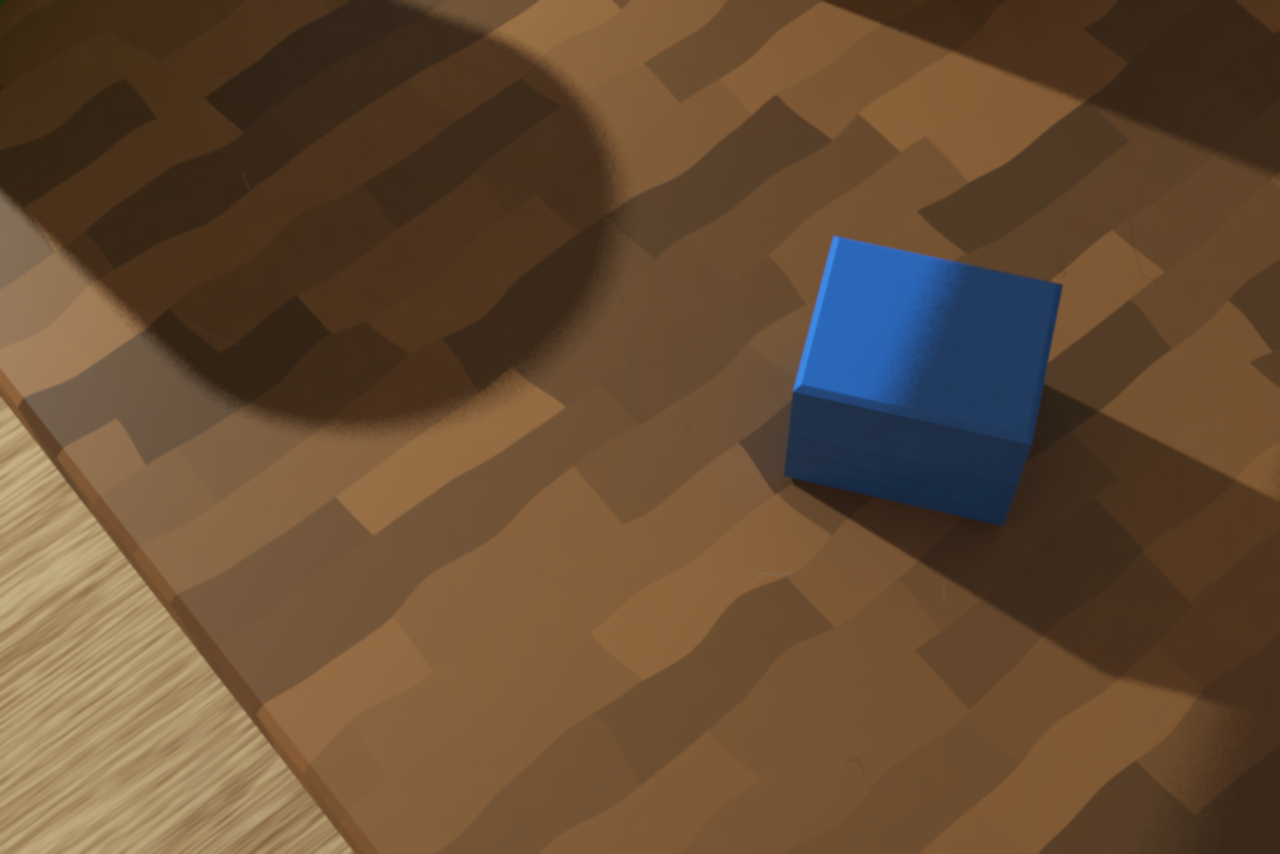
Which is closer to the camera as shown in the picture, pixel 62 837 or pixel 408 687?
pixel 408 687

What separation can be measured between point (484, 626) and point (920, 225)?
0.126 meters

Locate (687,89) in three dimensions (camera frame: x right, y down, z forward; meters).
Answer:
(0.010, -0.074, 0.437)

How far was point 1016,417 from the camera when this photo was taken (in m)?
0.356

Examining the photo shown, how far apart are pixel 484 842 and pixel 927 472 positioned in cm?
10.6

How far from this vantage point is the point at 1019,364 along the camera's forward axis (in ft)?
1.186

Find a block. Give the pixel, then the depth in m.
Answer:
[921, 380], 0.360 m

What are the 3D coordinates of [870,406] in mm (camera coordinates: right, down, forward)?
(41, -4, 359)

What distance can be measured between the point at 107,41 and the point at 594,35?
0.356 feet

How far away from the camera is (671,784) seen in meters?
0.365

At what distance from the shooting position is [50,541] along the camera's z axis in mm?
1072

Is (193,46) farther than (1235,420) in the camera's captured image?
Yes

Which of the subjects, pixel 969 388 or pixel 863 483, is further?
pixel 863 483

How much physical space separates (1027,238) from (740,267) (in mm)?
60

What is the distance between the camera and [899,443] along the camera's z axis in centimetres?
36.8

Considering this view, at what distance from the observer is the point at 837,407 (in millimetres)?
362

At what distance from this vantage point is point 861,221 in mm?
420

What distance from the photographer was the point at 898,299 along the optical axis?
368 mm
